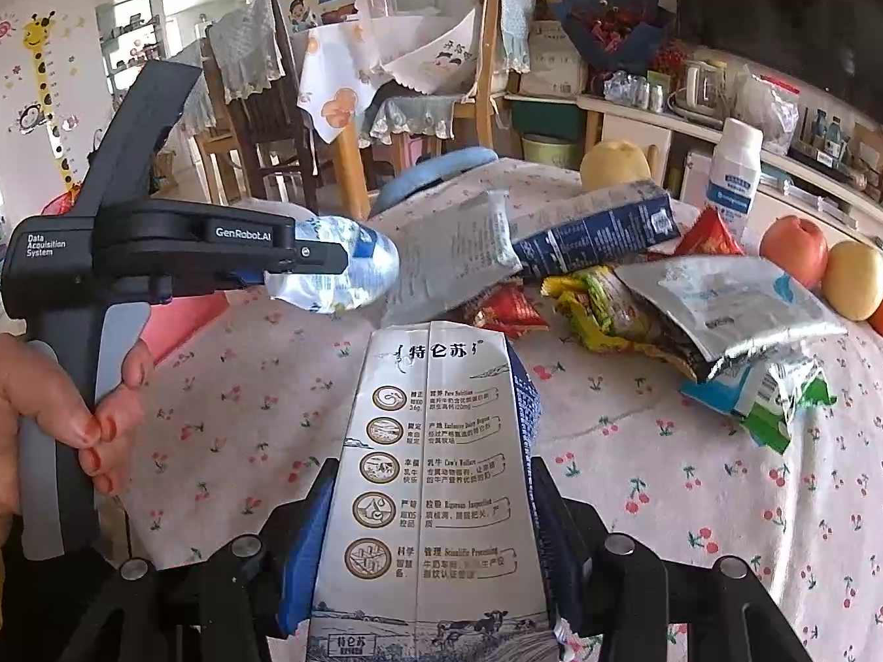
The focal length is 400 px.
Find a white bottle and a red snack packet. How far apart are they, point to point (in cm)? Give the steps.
White bottle: pixel (735, 171), depth ~ 25.7 cm
Red snack packet: pixel (502, 310), depth ~ 22.3 cm
Offset across the image ~ 27.3 cm
Depth offset = 25.7 - 22.3 = 3.4 cm
Total distance = sqrt(offset across the image**2 + depth offset**2) = sqrt(27.3**2 + 3.4**2) = 27.5 cm
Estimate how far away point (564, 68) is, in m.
1.150
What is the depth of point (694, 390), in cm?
19.2
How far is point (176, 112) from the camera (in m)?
0.113
